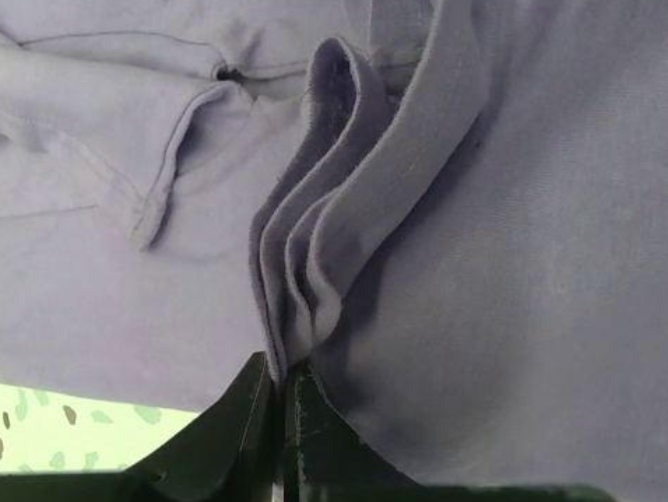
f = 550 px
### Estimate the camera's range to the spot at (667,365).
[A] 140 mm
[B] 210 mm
[A] 140 mm

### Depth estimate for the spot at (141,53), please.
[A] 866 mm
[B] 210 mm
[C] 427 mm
[B] 210 mm

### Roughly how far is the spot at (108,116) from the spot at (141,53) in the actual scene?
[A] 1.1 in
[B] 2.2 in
[A] 1.1 in

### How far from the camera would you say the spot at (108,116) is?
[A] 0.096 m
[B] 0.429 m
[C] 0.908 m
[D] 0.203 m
[D] 0.203 m

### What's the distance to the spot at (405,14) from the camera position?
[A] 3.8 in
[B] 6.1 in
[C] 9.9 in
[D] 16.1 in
[B] 6.1 in

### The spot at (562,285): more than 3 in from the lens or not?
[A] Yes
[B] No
[A] Yes

